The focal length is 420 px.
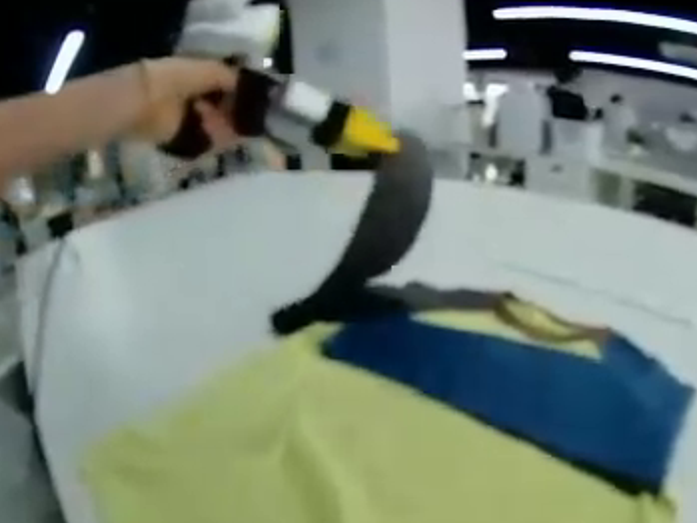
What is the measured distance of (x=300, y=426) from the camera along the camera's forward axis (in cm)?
28.2

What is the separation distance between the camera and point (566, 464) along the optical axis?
21.8 centimetres

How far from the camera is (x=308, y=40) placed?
10.096ft

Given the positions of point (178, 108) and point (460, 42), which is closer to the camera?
point (178, 108)

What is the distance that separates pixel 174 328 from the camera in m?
0.467

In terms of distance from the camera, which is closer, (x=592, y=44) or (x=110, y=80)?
(x=110, y=80)

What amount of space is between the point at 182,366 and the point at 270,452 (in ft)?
0.554

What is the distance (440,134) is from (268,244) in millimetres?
2376

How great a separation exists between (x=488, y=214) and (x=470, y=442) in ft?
2.211

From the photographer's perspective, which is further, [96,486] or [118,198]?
[118,198]

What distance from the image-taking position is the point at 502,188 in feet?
3.793

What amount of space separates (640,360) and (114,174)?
6178 mm

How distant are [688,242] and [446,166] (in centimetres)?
241.3

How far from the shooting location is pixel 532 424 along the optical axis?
256mm

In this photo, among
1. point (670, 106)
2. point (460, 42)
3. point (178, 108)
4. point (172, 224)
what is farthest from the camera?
point (670, 106)

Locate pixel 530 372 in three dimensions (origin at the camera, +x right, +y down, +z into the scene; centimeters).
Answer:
(14.9, 8.6, 31.2)

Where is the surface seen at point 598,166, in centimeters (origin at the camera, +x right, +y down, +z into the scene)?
(141.9, -64.1, 212.4)

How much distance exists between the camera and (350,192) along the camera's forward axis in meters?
1.191

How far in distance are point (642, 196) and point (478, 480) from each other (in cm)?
338.4

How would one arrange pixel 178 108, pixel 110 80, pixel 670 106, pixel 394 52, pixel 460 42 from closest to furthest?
1. pixel 110 80
2. pixel 178 108
3. pixel 394 52
4. pixel 460 42
5. pixel 670 106

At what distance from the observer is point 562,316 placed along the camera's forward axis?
41.1cm

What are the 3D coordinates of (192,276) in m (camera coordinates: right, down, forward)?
(-0.248, 0.015, 0.641)

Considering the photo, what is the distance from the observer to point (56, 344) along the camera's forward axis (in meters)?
0.476
